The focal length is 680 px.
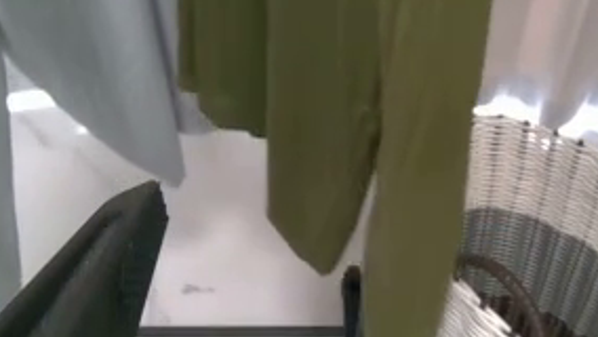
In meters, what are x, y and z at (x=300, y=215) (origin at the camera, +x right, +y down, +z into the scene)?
(0.002, 0.050, 0.732)

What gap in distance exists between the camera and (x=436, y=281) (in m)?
0.530

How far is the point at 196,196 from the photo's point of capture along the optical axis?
4.501 feet

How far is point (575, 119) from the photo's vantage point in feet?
5.317

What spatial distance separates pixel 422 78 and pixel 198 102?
0.439 metres

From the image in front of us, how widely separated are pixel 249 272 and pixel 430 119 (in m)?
0.830

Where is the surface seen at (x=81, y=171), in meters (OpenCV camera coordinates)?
(-0.431, 0.007, 1.407)

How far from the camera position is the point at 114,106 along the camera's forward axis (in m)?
0.831

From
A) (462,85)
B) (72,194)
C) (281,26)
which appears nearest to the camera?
(462,85)

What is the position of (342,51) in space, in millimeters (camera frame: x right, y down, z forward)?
(37, -99, 580)

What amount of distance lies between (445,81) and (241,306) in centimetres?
82.3

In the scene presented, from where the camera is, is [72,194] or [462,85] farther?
[72,194]

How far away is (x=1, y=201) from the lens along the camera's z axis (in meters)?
0.710

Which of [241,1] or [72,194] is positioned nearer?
[241,1]

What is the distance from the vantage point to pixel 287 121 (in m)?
0.680

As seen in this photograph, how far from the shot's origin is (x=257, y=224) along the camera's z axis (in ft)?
4.328

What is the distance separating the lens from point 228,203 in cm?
136.5

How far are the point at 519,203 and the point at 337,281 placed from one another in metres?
0.412

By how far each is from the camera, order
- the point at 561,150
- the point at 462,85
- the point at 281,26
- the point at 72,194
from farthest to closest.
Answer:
the point at 72,194, the point at 561,150, the point at 281,26, the point at 462,85

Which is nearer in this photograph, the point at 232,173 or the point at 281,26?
the point at 281,26

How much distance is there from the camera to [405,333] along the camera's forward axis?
1.873 ft

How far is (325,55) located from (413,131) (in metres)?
0.169

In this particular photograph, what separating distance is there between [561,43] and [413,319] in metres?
1.132
